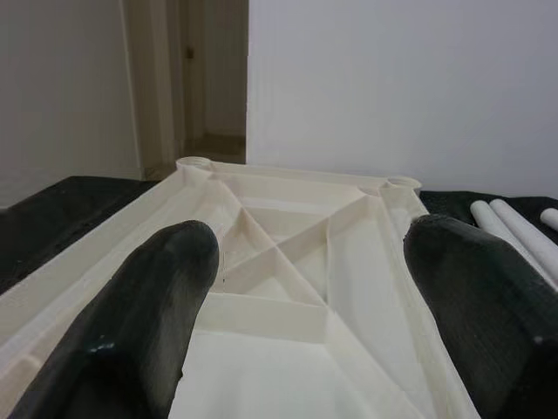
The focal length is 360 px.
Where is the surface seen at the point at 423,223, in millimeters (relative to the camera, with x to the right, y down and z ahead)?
(38, 3, 95)

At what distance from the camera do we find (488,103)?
51.5 cm

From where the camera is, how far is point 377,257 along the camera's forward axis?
0.335 meters

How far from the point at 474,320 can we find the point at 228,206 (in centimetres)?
35.5

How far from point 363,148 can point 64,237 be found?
414 mm

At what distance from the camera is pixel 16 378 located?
0.178 metres

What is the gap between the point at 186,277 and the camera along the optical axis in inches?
3.10

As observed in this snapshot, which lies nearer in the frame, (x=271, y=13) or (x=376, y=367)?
(x=376, y=367)

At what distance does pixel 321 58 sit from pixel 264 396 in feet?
1.458

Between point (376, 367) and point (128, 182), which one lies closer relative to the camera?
point (376, 367)

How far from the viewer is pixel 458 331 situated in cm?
7.6

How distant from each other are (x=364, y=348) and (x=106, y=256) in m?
0.211

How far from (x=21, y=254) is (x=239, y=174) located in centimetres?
26.5

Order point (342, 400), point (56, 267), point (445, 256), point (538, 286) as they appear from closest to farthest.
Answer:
point (538, 286) < point (445, 256) < point (342, 400) < point (56, 267)

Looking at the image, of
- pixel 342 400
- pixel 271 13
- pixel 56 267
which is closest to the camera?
pixel 342 400

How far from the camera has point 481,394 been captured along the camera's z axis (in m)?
0.068

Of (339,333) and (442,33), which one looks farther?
(442,33)

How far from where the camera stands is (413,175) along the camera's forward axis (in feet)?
1.822

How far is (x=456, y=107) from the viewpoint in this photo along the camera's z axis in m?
0.517

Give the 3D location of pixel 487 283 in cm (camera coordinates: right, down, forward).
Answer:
(3.9, 1.4, 6.7)

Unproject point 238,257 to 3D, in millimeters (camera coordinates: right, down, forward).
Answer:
(-40, 40, 317)

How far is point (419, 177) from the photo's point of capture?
1.826 feet

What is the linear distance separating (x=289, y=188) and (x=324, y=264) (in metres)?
0.190
